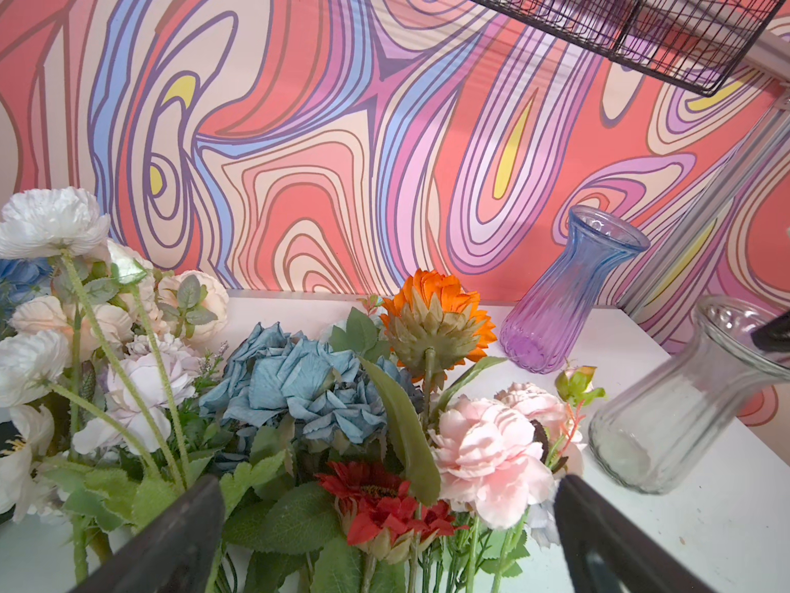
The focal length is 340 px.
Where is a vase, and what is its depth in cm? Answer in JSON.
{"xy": [543, 325], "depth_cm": 49.8}
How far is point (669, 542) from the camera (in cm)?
37.8
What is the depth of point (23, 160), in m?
0.371
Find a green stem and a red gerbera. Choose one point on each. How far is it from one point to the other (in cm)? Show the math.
Green stem: at (66, 257), depth ≈ 21.5 cm
Red gerbera: at (376, 506), depth ≈ 20.1 cm
Offset across the image ≈ 23.9 cm
Depth offset = 21.5 - 20.1 = 1.4 cm
Straight-line distance = sqrt(offset across the image^2 + depth offset^2) = sqrt(23.9^2 + 1.4^2) = 23.9 cm
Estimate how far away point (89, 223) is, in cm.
21.6
